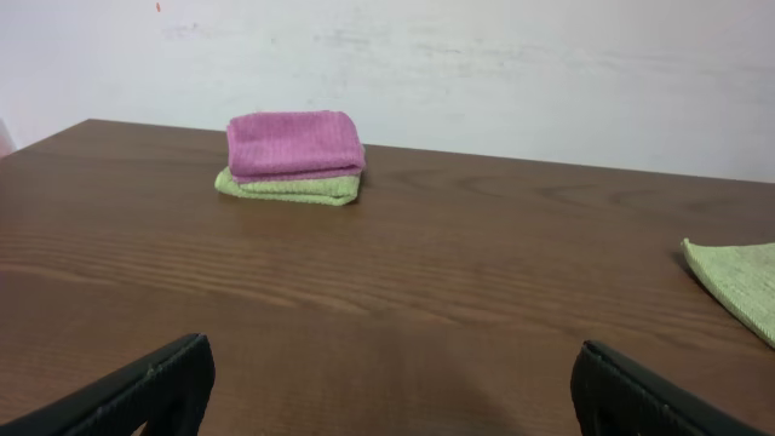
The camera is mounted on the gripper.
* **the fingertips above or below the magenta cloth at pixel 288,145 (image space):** below
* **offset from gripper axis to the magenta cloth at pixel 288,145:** 120 millimeters to the left; 56 millimeters down
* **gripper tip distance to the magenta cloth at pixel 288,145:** 408 millimeters
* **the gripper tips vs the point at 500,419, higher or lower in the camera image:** higher
